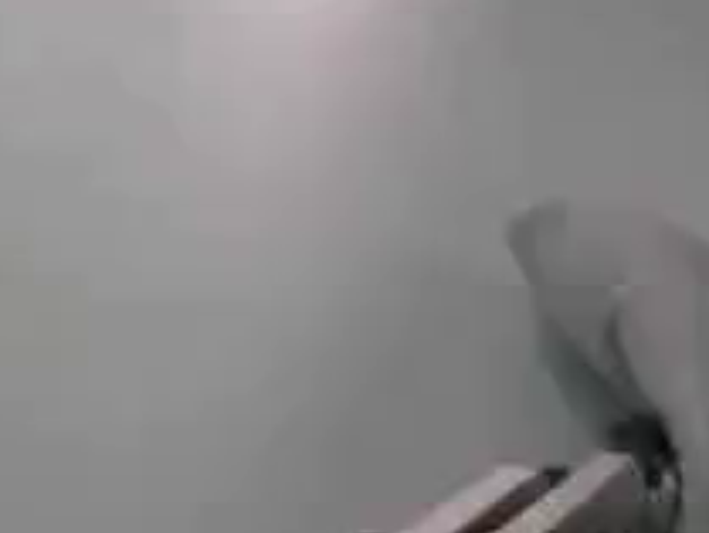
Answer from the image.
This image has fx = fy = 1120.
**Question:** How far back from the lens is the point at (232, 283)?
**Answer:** The point at (232, 283) sits about 26.7 cm away.

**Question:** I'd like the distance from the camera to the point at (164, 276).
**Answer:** About 26.4 cm from the camera.

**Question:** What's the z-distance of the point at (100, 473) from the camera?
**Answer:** Estimated at 21.9 cm.

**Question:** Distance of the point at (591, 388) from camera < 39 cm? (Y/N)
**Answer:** Y.

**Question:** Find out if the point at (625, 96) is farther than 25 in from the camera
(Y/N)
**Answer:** N.

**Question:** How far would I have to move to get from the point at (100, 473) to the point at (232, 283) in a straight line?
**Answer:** Just about 6.1 cm.

